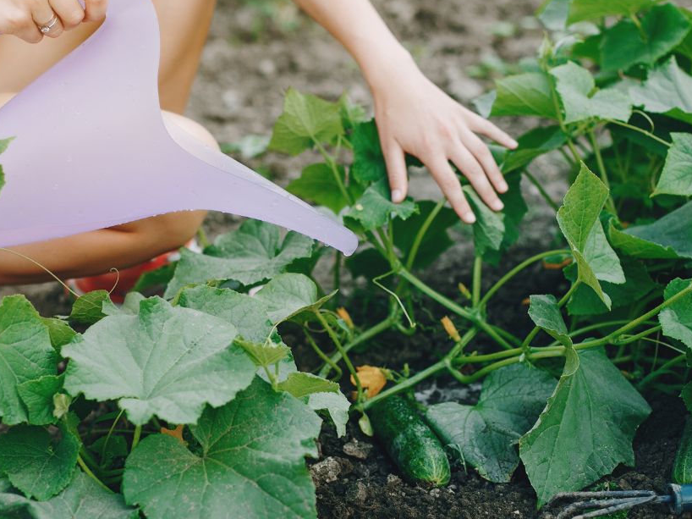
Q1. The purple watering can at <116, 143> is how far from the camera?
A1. about 121 cm

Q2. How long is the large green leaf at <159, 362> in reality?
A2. about 15 cm

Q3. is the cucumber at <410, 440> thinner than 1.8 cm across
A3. no

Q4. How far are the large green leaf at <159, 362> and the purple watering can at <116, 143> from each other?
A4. about 22 cm

